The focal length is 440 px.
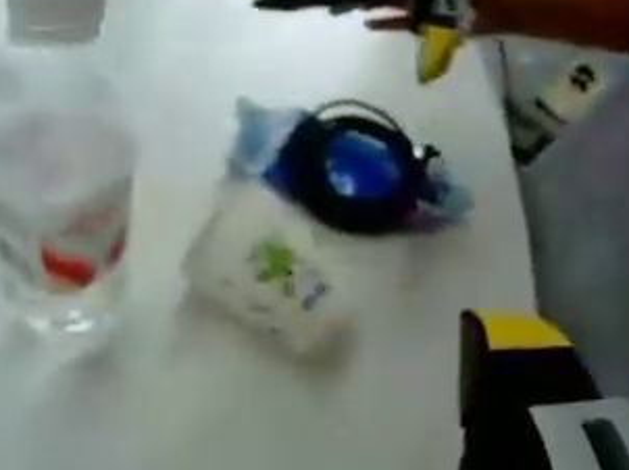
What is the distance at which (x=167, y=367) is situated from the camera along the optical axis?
0.211 m

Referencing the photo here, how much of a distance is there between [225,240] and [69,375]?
0.340 ft

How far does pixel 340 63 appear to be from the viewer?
0.636 m

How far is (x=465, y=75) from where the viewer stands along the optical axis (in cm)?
79.9

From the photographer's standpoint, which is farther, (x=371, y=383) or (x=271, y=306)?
(x=371, y=383)

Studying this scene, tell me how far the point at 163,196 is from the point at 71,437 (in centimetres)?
18.7

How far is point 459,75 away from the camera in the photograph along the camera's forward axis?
0.786 m

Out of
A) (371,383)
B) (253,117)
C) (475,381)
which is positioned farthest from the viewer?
(253,117)

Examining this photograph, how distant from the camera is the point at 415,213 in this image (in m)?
0.356

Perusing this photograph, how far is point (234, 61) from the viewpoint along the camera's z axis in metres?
0.530

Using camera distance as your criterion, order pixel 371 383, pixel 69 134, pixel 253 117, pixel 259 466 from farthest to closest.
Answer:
pixel 253 117
pixel 371 383
pixel 259 466
pixel 69 134

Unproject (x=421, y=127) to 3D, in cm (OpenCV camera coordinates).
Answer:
(13.8, -12.7, 53.4)

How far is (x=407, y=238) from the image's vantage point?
353 millimetres

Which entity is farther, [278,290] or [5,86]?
[278,290]

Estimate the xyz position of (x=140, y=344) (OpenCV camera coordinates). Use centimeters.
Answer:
(-8.6, 6.0, 21.4)

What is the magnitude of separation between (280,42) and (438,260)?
0.461m

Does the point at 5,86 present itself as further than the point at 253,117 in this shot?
No

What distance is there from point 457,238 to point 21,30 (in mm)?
352

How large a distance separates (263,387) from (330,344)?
0.167 feet

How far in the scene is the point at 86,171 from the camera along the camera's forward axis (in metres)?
0.128

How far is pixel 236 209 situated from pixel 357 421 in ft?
0.429

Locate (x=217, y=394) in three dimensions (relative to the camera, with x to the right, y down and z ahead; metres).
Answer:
(-0.044, 0.082, 0.210)

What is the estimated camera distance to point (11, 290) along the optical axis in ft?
0.516
